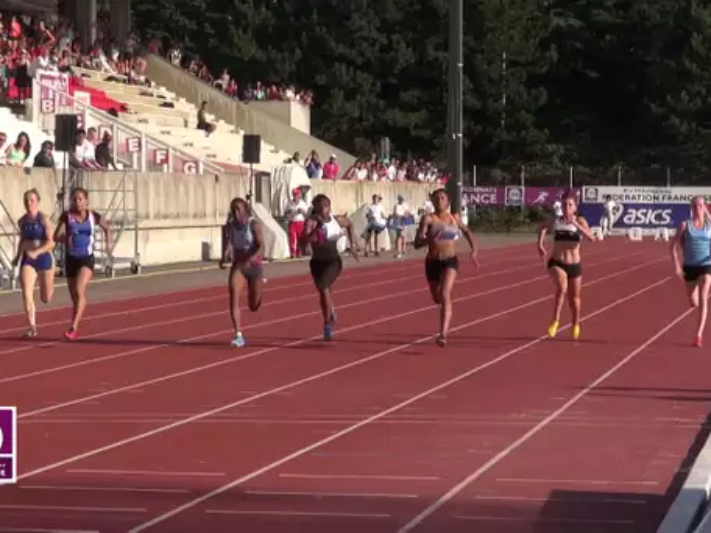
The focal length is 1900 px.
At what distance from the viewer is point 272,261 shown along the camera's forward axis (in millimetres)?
44082

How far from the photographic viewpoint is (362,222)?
166 feet

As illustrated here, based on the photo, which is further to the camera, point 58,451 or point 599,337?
point 599,337

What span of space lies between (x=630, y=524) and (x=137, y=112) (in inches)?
1591

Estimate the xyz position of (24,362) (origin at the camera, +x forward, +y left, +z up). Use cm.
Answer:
(1982, 346, -100)

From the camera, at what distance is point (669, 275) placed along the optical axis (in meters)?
40.8

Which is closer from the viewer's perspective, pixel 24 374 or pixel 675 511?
pixel 675 511

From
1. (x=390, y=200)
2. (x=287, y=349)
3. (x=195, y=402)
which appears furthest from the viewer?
(x=390, y=200)

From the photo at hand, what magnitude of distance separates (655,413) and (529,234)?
183ft

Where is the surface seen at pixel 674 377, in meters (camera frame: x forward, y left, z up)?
(18.38, -3.08, -1.08)

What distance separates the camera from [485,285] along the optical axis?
35579 mm

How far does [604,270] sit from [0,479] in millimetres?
32641

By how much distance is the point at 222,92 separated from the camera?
60.1 m

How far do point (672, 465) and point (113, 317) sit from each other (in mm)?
15053

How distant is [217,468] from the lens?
12.4 metres

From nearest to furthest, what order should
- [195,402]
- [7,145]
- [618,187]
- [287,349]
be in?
1. [195,402]
2. [287,349]
3. [7,145]
4. [618,187]

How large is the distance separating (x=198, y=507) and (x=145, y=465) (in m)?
1.66

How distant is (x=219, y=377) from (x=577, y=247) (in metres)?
6.29

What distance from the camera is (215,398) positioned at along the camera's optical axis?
649 inches

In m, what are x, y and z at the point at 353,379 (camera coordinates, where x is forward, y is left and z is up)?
(18.27, 0.02, -1.09)

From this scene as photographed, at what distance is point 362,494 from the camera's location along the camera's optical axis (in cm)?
1136

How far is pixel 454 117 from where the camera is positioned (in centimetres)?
5274

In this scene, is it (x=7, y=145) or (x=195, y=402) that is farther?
(x=7, y=145)
